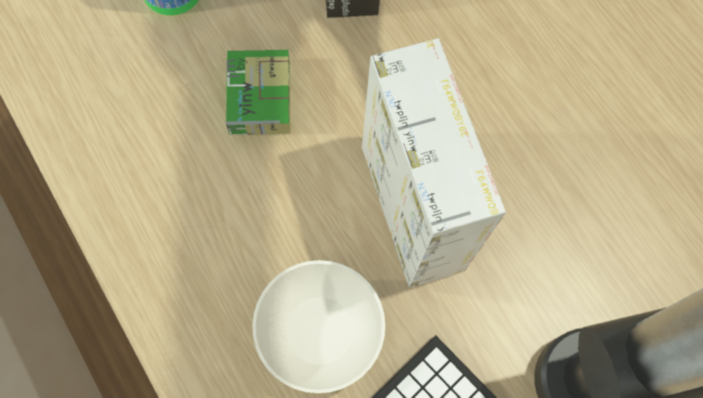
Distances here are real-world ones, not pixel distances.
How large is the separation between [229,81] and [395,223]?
238mm

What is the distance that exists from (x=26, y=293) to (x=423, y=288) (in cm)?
86.6

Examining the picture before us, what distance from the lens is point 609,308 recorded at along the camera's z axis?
0.80m

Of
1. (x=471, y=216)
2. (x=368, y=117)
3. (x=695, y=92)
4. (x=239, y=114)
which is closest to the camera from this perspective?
(x=471, y=216)

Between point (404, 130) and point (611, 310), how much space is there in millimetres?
323

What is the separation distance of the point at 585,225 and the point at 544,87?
0.531 feet

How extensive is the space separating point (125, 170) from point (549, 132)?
1.498ft

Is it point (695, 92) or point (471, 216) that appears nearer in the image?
point (471, 216)

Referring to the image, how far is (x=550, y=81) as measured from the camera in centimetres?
87.8

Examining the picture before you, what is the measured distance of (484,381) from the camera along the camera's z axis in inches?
30.45

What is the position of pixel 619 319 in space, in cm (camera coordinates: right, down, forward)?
(21.1, 9.5, 62.0)

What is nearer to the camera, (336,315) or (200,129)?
(336,315)

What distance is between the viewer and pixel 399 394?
2.474 feet

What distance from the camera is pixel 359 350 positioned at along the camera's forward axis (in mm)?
767

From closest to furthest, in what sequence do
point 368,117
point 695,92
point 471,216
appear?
point 471,216 < point 368,117 < point 695,92

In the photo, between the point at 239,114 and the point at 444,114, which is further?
the point at 239,114

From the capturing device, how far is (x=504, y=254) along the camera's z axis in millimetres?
814

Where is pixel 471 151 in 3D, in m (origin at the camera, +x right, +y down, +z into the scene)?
(0.096, -0.038, 0.629)

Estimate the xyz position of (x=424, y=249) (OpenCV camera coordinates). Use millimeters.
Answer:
(61, 43, 660)

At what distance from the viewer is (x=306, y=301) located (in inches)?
31.09

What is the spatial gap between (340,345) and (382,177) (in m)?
0.17

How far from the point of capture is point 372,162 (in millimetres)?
802

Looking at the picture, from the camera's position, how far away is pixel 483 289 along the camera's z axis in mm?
802
